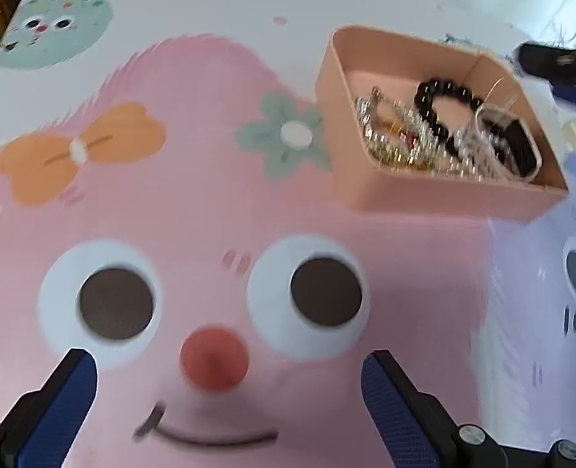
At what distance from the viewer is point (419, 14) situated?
14.32 inches

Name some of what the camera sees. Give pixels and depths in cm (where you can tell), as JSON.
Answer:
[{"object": "cartoon-printed table", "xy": [202, 218], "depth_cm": 20.9}, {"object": "black bead bracelet", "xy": [438, 101]}, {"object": "small clear case", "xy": [509, 138]}, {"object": "pink open box", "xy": [357, 95]}]

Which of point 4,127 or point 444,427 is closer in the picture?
point 444,427

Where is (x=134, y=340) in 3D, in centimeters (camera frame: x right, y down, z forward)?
(-7.6, 5.4, 17.5)

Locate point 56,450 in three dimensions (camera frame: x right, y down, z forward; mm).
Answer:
(-55, 53, 70)

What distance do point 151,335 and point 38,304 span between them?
0.066 metres

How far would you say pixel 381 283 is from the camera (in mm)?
218

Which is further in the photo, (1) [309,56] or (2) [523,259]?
(1) [309,56]

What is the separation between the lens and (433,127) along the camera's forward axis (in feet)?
0.867

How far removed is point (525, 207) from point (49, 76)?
14.43 inches

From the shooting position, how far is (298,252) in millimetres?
214

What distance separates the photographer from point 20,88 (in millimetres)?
220

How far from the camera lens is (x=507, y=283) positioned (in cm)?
24.1

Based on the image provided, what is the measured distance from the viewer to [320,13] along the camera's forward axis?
1.040 feet

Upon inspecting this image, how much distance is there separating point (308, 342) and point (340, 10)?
308 mm

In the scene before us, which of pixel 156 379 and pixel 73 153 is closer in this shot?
pixel 156 379

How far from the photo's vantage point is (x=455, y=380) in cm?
20.4
